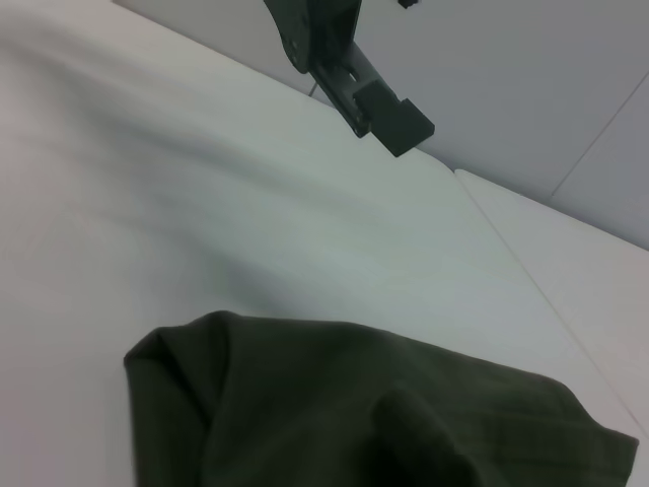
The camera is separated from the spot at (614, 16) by 77 cm.
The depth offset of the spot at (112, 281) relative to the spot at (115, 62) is -22 cm.
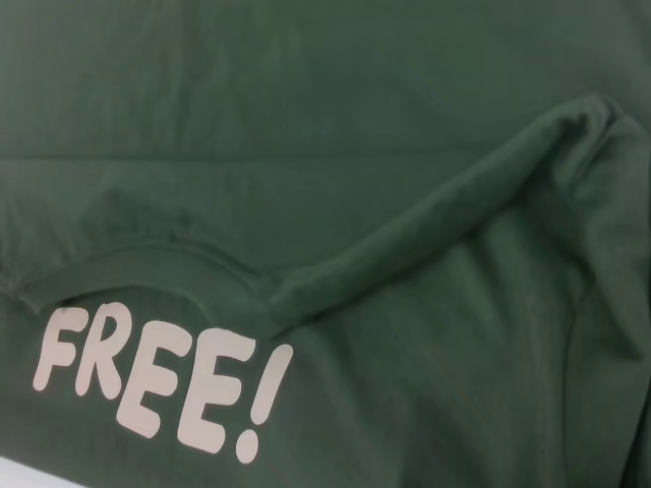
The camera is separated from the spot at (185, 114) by 36 cm.
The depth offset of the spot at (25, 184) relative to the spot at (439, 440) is 19 cm.
